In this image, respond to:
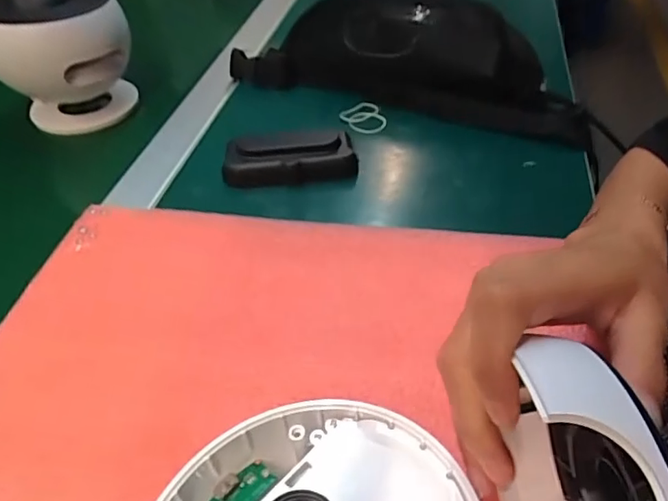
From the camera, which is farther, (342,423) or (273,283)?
(273,283)

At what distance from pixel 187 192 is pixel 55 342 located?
0.539 ft

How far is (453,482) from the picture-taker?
0.20 metres

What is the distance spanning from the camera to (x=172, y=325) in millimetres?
354

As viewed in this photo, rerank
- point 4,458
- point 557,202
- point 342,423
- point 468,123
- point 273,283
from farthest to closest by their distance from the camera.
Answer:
point 468,123
point 557,202
point 273,283
point 4,458
point 342,423

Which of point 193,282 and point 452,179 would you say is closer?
point 193,282

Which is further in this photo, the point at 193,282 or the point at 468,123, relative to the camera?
the point at 468,123

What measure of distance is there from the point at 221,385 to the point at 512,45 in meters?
0.38

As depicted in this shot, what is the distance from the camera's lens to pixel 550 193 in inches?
16.67

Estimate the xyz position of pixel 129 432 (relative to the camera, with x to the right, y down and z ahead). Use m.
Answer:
(-0.105, 0.096, 0.307)

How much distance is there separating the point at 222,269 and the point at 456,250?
162 millimetres

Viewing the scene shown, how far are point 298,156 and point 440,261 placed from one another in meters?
0.15

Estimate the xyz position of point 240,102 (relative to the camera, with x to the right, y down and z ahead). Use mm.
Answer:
(-90, -148, 550)

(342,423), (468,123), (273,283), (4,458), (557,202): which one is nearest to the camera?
(342,423)

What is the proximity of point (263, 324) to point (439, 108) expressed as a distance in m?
0.28

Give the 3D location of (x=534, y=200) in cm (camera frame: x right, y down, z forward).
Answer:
(16.7, -4.1, 42.5)

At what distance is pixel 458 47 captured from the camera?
0.47m

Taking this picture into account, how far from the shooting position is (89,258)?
1.292 feet

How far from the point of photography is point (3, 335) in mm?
356

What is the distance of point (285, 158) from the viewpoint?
447 millimetres

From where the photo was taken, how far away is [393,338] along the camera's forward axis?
33.4 centimetres

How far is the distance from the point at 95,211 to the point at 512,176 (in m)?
0.33

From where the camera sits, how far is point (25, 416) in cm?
31.7
